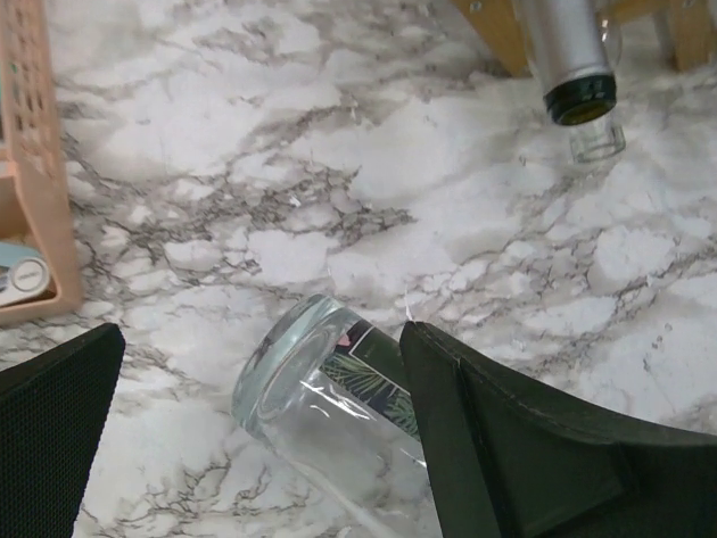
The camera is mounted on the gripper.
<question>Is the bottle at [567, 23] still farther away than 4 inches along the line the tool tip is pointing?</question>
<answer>yes</answer>
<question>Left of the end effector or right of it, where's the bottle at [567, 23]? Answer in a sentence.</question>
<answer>The answer is right.</answer>
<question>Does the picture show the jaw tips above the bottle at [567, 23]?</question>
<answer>No.</answer>
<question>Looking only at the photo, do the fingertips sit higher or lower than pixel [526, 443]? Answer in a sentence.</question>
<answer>The fingertips are higher in the photo.</answer>
